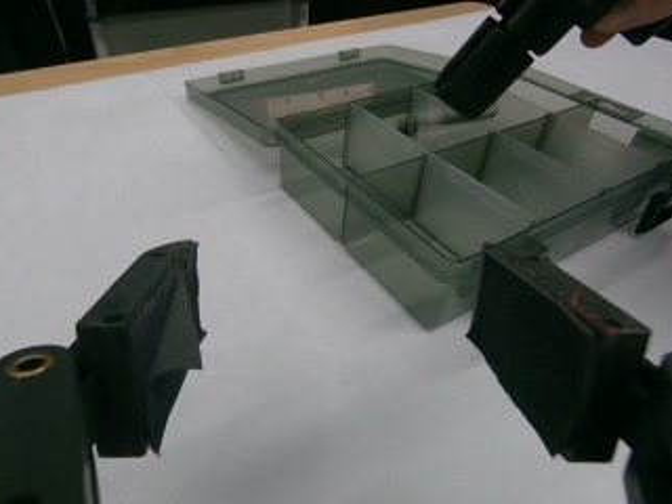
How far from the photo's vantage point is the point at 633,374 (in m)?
0.077

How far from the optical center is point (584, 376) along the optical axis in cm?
7.8

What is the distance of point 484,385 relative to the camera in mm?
257

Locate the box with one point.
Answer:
(393, 238)

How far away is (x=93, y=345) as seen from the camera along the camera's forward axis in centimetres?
6.5

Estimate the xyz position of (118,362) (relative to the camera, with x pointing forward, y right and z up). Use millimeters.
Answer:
(66, -33, -17)

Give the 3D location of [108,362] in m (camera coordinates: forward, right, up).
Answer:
(0.066, -0.034, -0.017)

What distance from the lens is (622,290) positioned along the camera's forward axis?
323 mm

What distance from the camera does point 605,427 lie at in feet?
0.262

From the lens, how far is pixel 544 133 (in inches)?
15.45

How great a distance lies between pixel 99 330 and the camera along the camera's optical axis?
2.53 inches
